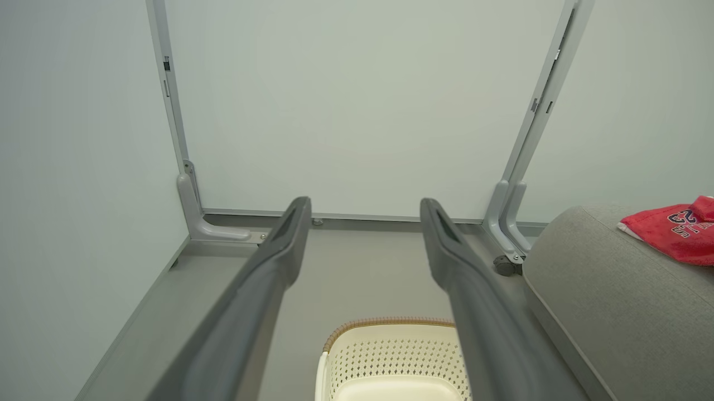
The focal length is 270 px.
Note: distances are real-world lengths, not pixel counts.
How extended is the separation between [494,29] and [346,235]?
71.9cm

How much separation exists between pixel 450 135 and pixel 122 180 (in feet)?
2.529

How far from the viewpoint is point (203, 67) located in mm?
649

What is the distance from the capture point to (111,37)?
407 millimetres

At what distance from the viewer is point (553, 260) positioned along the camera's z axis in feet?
1.904

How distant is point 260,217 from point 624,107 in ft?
3.881

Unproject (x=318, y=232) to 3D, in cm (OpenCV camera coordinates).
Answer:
(-12.9, 13.9, 92.0)

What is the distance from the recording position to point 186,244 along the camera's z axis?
0.707 meters

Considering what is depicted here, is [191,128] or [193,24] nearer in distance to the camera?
[193,24]

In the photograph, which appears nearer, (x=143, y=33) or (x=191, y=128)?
(x=143, y=33)

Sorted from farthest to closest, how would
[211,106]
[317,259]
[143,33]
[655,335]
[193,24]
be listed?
1. [317,259]
2. [211,106]
3. [193,24]
4. [143,33]
5. [655,335]

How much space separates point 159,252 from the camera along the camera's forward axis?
586 mm

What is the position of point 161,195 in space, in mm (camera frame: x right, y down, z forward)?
(-427, 10, 584)

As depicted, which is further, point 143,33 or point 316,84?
point 316,84

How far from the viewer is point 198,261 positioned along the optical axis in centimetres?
75.5

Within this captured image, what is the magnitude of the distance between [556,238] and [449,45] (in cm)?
52.1

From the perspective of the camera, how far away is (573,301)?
52.1 centimetres

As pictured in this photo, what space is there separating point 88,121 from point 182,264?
0.478m

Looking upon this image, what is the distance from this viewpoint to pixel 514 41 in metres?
0.684

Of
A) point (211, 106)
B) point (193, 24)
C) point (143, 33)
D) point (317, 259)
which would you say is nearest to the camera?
point (143, 33)

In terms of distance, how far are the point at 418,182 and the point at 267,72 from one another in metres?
0.528

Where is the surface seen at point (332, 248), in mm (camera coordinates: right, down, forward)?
(-79, 179, 861)

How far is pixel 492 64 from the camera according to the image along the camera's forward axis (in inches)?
27.82
